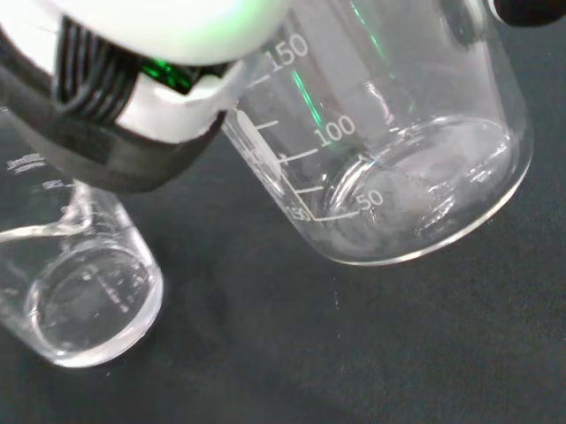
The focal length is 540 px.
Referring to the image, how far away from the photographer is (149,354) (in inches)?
9.72

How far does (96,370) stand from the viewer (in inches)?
9.67

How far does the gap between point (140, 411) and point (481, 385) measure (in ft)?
0.465

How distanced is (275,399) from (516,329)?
4.19 inches

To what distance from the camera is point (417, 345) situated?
0.233 meters

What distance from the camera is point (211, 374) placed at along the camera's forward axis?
0.778 feet

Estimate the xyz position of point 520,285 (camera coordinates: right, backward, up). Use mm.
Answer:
(105, -244, -33)

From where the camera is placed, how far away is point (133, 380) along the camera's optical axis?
0.788 feet

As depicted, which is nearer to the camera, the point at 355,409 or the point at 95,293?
the point at 355,409

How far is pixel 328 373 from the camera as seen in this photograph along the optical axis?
23.0 cm

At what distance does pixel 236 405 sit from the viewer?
227 mm

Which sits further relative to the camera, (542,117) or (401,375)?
(542,117)

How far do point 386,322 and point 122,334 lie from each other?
0.118 metres

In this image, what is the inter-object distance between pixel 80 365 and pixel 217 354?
61mm

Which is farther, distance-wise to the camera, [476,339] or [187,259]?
[187,259]

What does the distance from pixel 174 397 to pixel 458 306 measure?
13.0 centimetres

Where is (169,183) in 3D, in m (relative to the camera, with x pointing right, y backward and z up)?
(-0.067, -0.312, 0.017)

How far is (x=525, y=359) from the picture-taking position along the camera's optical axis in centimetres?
22.3

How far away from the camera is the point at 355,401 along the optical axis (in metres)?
0.222

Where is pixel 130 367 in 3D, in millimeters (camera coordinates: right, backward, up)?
(-70, -244, -70)

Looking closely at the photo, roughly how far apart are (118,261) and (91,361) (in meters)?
0.052
